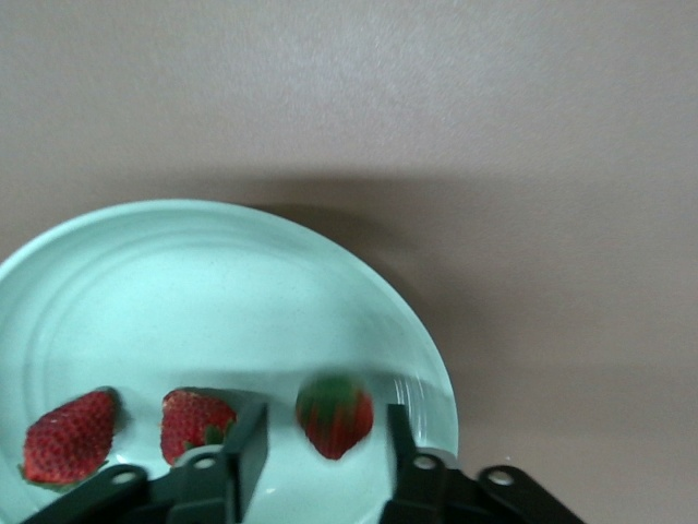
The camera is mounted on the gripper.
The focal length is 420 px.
Q: The mint-green plate near (218, 284) is on the left or the right of the end effector? Use a full sentence.
A: The mint-green plate near (218, 284) lies to the gripper's left.
Q: Which vertical way does the arm shift, in its camera's picture, to aim straight at the mint-green plate near (218, 284)? Use a full sentence.
A: In this camera frame, the fingers aim at the mint-green plate near (218, 284) once they move up.
Q: What is the projected distance from the fingertips to the mint-green plate near (218, 284) along the approach direction? Use a full sentence.
A: The forward offset of the mint-green plate near (218, 284) from the gripper's fingertips along the approach axis is 0.4 inches.
